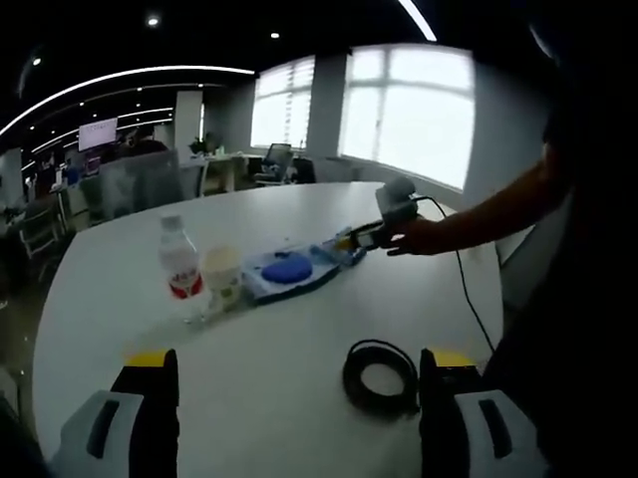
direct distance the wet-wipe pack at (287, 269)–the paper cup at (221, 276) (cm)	15
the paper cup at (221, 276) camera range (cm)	30
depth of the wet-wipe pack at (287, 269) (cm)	43
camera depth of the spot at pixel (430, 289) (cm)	42
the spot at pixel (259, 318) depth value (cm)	33
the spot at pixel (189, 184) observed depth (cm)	116
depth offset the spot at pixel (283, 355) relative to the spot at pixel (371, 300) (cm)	-11
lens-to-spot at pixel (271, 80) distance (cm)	324
